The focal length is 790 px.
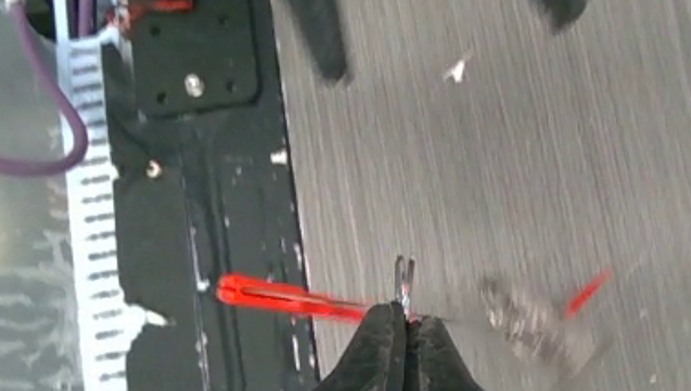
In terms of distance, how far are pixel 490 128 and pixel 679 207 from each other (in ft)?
0.361

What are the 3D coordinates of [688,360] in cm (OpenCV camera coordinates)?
(17.9, 8.6, 39.3)

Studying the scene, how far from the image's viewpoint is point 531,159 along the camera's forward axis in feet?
1.401

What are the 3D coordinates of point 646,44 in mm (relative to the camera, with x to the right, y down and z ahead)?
(168, -84, 430)

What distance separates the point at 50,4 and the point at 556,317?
0.344m

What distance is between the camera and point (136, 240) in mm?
450

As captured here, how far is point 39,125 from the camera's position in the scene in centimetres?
47.5

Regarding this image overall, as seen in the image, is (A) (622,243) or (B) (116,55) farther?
(B) (116,55)

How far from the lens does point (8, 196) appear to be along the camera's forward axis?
469 mm

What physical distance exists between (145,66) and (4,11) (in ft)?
0.325

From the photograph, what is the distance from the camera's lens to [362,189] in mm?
439

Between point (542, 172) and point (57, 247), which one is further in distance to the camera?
point (57, 247)

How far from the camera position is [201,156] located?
1.494 feet

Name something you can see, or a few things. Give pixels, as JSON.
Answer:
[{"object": "keyring", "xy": [403, 276]}]

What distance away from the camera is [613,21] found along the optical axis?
0.435 meters

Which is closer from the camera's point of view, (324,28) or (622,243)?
(324,28)

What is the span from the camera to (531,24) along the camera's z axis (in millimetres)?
442

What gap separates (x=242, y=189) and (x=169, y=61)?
3.34 inches
